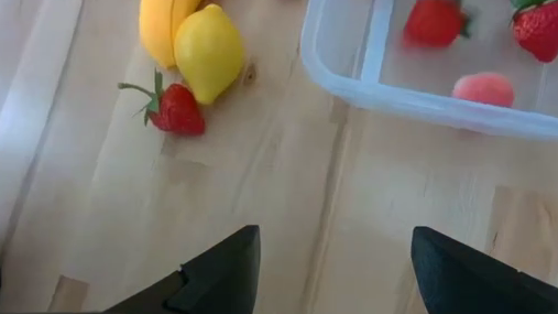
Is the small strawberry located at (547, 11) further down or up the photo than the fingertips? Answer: up
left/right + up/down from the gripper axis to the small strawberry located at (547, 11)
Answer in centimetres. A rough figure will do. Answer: right 13 centimetres / up 8 centimetres
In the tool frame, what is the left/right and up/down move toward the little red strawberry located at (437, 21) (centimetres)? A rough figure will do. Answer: right 7 centimetres / up 7 centimetres
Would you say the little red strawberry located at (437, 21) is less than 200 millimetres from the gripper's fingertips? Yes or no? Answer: yes
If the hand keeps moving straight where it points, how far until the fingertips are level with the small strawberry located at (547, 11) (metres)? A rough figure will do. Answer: 0.13 metres
